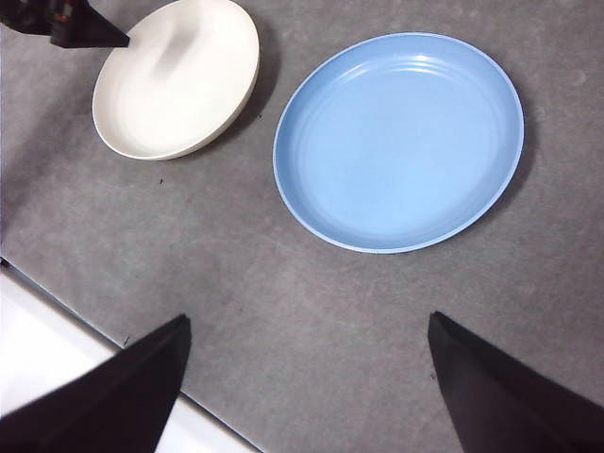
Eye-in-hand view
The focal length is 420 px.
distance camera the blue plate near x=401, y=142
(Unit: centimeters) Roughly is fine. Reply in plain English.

Seen from the camera, the blue plate near x=401, y=142 lies at a depth of 36 cm.

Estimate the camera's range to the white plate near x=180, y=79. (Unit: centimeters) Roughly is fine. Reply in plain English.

From the lens, the white plate near x=180, y=79 is about 47 cm away.

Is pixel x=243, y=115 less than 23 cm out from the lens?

no

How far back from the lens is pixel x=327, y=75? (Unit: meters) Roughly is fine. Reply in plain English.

Pixel x=327, y=75 is at a depth of 0.39 m.

